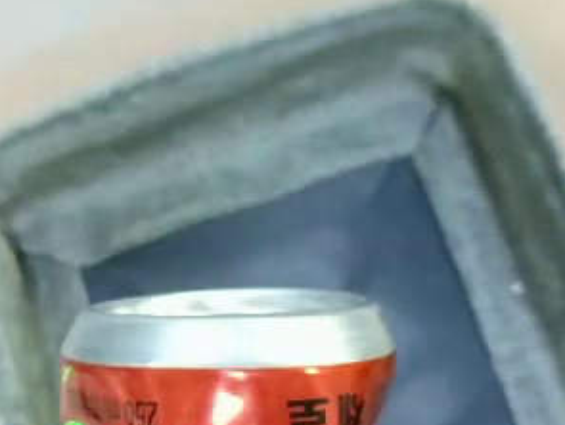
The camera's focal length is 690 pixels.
Input: Need the closer of pixel (46,374) and pixel (67,18) to the camera.
[a] pixel (46,374) [b] pixel (67,18)
Output: [a] pixel (46,374)
Input: Need the closer of pixel (387,2) and pixel (320,178) to the camera.
[a] pixel (387,2) [b] pixel (320,178)
Output: [a] pixel (387,2)
Input: Need the closer of pixel (48,108) and pixel (518,253) to the camera.
[a] pixel (48,108) [b] pixel (518,253)
Output: [a] pixel (48,108)
Input: If I'm looking through this camera, how far away is pixel (186,138)?
[a] 304 cm [b] 30 cm [c] 65 cm [d] 141 cm
Output: [b] 30 cm
